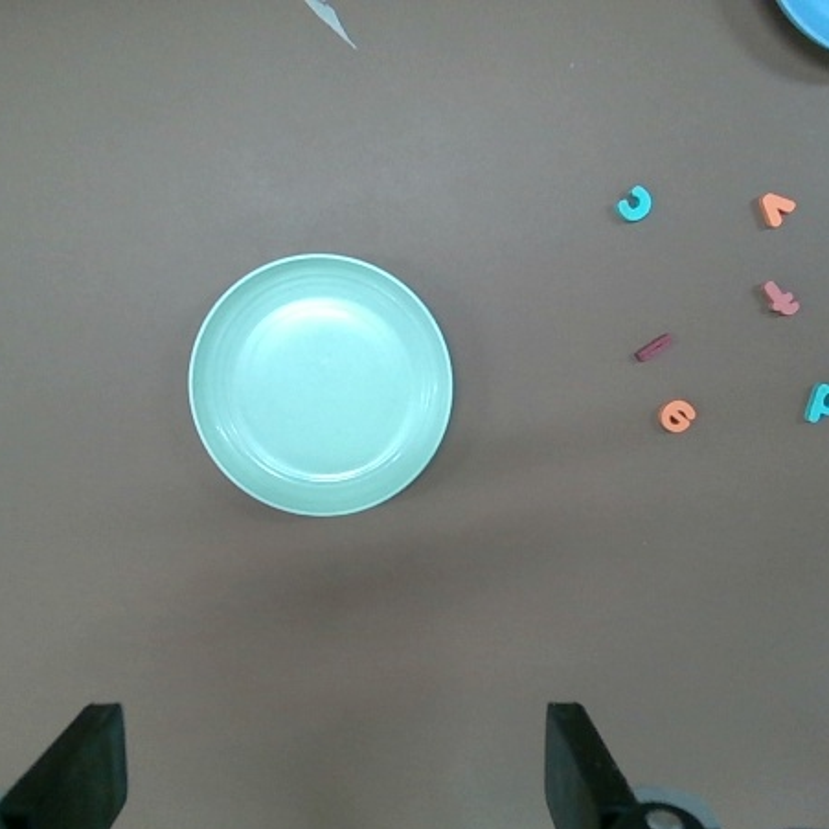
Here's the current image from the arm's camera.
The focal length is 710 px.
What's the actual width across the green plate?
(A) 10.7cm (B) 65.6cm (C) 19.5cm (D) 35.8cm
C
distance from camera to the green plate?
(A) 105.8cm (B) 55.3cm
B
